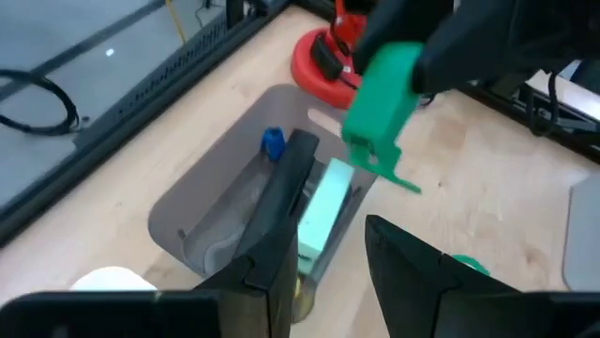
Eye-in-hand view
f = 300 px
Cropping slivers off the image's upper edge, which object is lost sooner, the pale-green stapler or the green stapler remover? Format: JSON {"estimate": "the green stapler remover"}
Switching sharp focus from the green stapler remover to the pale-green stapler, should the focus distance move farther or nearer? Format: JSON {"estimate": "farther"}
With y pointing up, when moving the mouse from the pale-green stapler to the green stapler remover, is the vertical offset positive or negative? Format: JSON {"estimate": "positive"}
